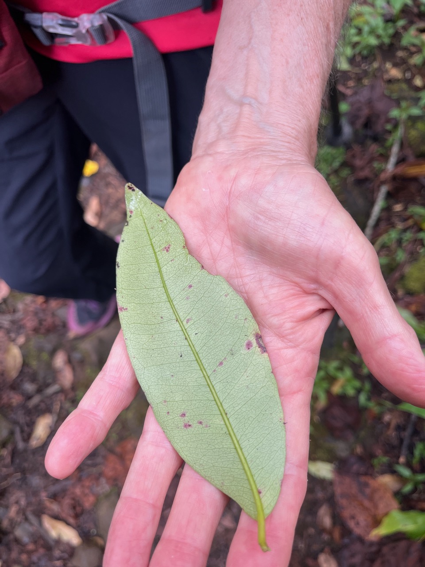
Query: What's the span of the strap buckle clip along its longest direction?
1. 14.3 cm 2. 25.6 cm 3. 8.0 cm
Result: 3
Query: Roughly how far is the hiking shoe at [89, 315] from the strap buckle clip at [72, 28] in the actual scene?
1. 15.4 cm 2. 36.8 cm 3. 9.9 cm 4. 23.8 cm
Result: 2
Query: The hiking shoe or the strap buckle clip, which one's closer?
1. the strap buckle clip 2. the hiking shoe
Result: 1
